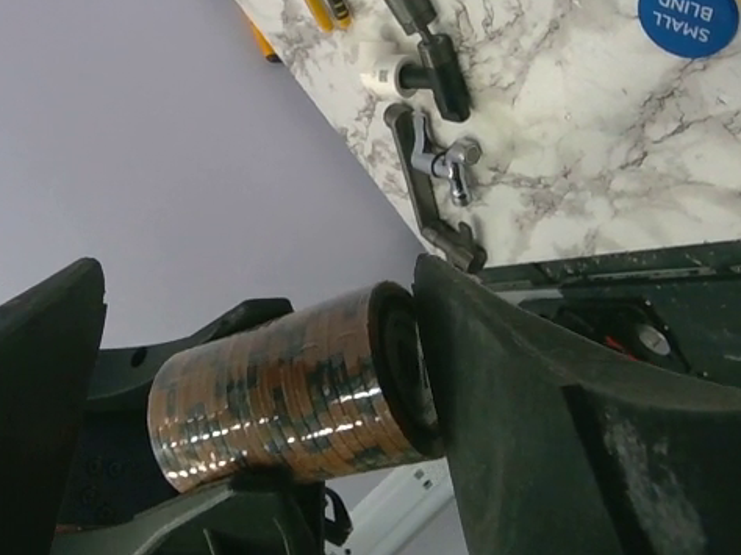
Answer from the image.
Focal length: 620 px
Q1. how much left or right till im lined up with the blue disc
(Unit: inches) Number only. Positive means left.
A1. -8.2

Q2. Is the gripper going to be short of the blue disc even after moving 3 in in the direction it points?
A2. Yes.

